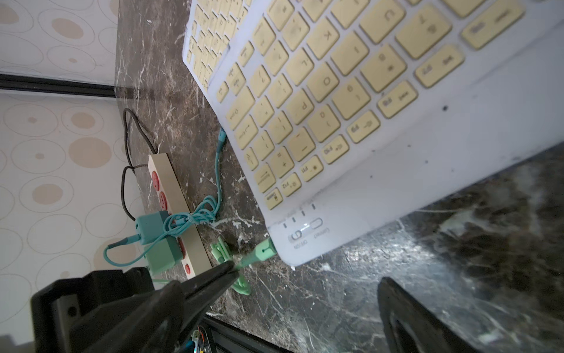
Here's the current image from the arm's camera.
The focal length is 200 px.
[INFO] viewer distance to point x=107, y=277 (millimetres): 147
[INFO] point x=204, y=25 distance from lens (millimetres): 222
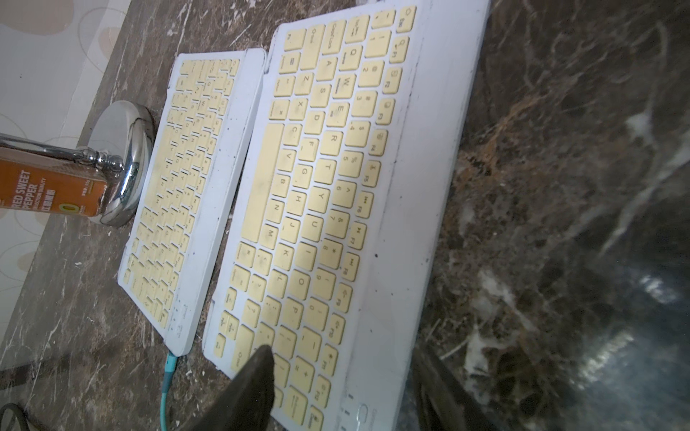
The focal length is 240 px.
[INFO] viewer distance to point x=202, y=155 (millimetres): 217
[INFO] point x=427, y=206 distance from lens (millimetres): 117
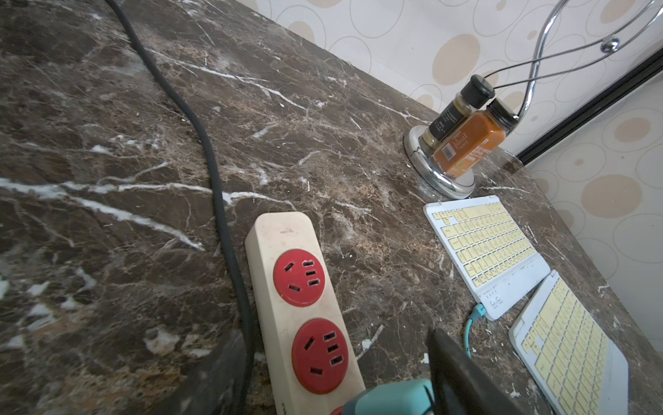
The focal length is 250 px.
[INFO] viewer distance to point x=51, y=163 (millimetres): 159
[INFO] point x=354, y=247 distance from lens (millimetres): 242
